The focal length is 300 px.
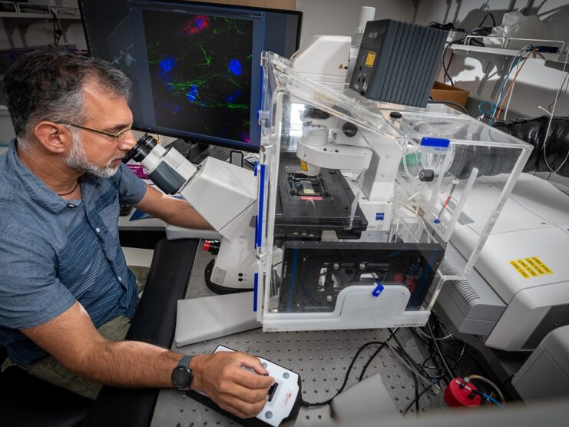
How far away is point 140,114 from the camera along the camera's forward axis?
138cm

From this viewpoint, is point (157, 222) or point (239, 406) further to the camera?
point (157, 222)

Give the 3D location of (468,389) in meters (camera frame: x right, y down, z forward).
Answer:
(0.36, 0.35, 0.58)

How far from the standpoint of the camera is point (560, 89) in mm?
1392

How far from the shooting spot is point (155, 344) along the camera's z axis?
2.57ft

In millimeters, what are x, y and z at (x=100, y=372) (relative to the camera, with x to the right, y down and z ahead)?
(-422, 366, 706)

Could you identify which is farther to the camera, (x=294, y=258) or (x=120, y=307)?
(x=120, y=307)

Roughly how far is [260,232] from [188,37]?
95 centimetres

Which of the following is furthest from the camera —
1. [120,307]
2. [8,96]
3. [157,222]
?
[157,222]

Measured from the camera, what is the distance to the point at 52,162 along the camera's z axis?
2.66 ft

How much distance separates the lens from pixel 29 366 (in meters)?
0.89

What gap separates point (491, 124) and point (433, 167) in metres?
0.56

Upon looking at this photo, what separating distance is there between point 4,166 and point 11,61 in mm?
2663

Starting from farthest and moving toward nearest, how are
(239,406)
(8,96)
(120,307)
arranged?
(120,307) → (8,96) → (239,406)

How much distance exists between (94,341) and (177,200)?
0.58 metres

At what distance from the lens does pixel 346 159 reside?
28.5 inches

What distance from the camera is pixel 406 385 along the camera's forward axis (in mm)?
730

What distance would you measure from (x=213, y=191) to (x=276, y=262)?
0.81 feet

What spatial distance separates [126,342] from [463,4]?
120 inches

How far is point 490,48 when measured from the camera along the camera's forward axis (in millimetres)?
1386

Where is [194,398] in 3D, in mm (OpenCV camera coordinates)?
(-200, 412, 676)

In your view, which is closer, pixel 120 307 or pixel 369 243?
pixel 369 243

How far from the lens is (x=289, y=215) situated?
77 cm
